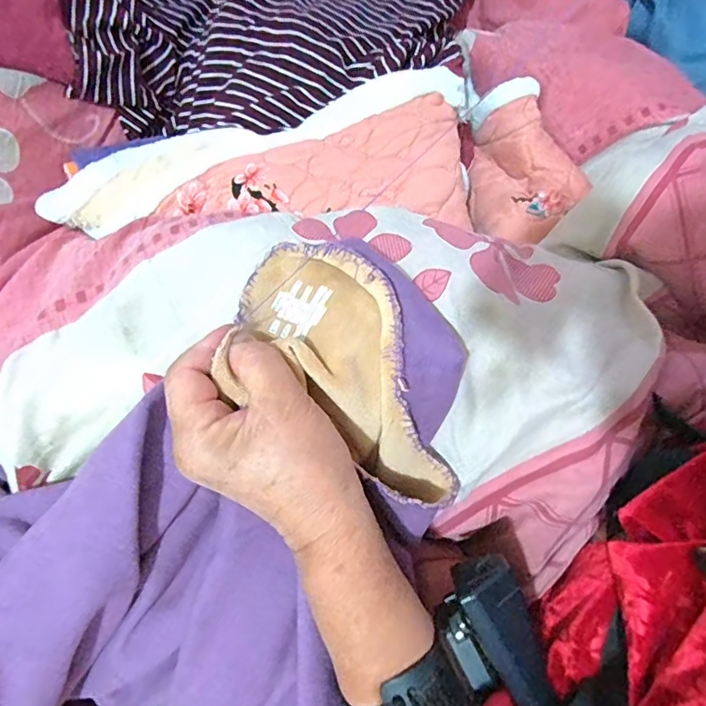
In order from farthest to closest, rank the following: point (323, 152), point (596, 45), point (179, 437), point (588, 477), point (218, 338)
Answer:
point (596, 45)
point (323, 152)
point (588, 477)
point (218, 338)
point (179, 437)

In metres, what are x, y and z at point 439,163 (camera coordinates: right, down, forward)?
(0.069, -0.151, 0.408)

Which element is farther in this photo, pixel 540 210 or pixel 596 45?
pixel 596 45

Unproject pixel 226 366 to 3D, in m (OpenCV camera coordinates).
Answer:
(-0.061, 0.007, 0.245)

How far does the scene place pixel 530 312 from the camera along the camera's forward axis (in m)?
0.314

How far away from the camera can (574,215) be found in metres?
0.379

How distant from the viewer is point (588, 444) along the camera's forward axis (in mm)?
286

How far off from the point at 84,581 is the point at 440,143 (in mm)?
376

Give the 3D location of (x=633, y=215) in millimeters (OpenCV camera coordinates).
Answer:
(198, -97, 360)

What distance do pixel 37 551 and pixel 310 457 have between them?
0.484 feet

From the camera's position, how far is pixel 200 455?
0.727ft

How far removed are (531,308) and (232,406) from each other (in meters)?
0.190

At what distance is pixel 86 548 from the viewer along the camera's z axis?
0.794 feet

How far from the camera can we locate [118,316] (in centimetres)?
32.1

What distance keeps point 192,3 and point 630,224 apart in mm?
562

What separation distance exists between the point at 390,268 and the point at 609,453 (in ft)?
0.528

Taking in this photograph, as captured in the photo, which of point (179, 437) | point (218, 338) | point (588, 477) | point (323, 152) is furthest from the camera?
point (323, 152)

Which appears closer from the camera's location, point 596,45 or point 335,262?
point 335,262

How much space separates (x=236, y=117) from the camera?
48.1cm

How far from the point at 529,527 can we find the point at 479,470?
48 mm

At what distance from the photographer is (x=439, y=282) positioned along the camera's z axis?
295 millimetres

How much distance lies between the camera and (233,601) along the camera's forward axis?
269 millimetres

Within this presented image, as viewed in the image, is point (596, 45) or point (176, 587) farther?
point (596, 45)
